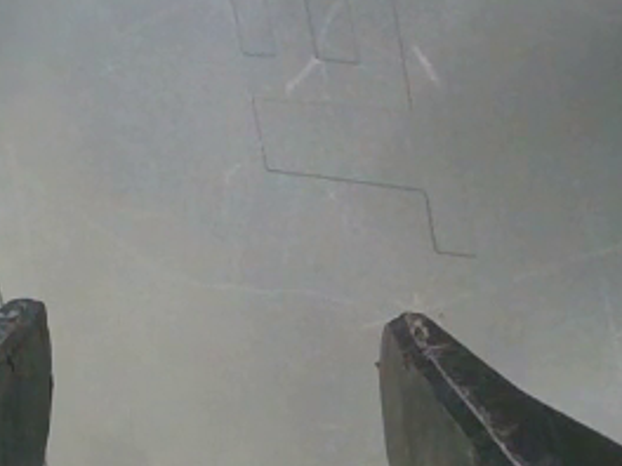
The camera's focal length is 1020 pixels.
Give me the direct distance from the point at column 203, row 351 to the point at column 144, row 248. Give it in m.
~0.030 metres.

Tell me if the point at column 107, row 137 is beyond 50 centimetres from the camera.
No.

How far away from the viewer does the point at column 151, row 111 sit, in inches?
~9.5 inches.

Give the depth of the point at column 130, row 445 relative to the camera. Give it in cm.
~28.4 centimetres.

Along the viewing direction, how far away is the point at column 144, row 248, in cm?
~25.7 centimetres.

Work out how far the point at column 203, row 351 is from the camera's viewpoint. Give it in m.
~0.259 metres.

